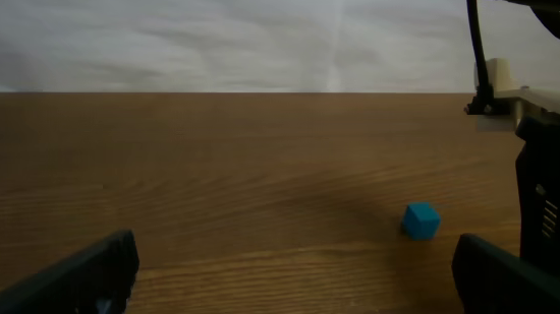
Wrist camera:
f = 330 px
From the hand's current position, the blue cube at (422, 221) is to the right.
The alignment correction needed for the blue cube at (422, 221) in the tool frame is 12.2 cm right and 16.1 cm down.
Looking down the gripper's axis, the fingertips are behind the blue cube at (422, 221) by 20.1 cm.
